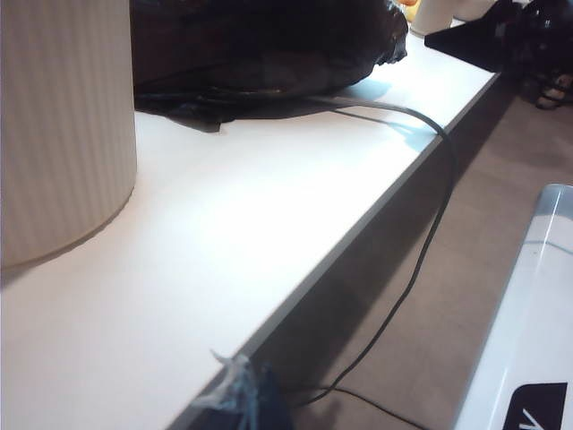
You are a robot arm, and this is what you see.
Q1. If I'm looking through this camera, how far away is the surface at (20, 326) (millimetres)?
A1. Around 224 mm.

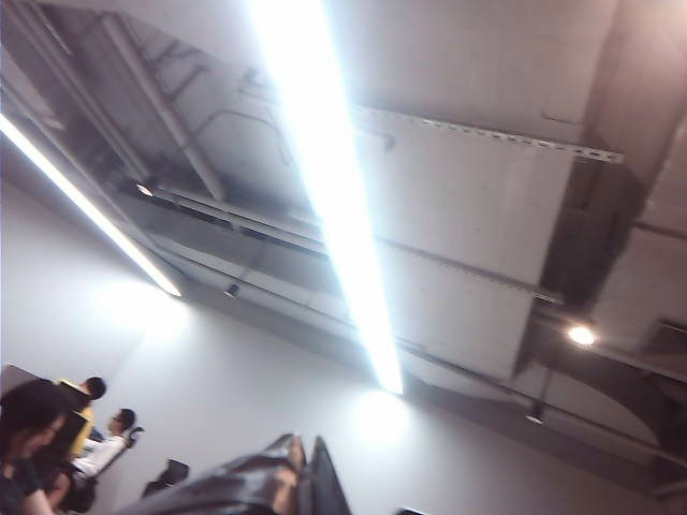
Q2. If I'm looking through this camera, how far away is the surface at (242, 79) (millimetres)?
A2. Around 2316 mm.

